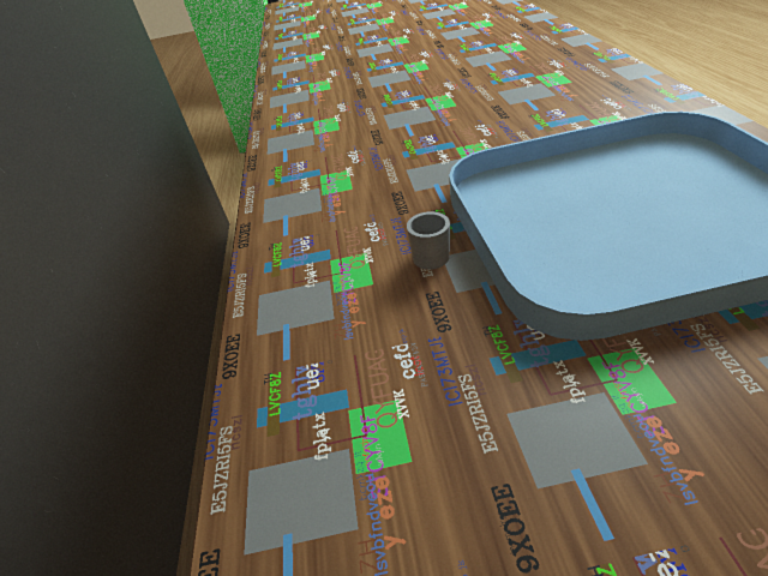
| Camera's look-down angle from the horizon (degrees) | 42 deg |
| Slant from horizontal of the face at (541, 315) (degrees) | 90 deg |
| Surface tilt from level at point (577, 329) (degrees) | 90 deg |
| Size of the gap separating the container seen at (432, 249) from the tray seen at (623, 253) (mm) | 21 millimetres |
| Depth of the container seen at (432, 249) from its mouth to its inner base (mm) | 27 millimetres |
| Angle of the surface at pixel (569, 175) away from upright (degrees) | 90 deg |
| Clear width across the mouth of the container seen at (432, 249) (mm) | 28 millimetres |
